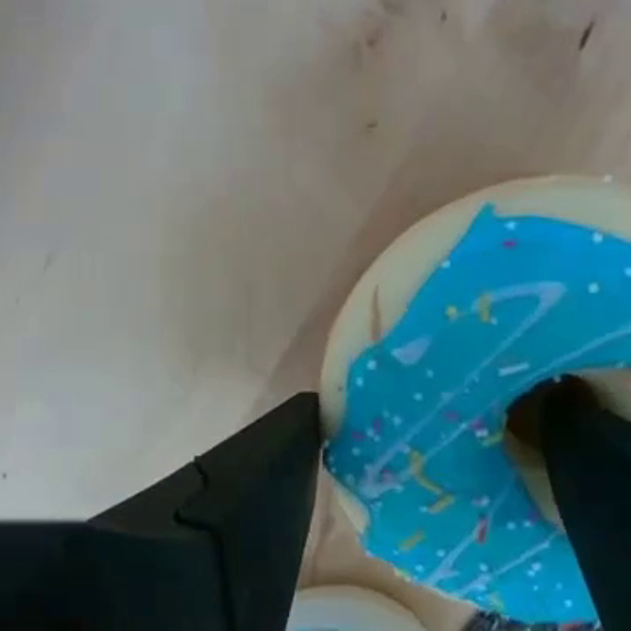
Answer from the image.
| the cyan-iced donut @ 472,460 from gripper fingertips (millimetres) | 18 |
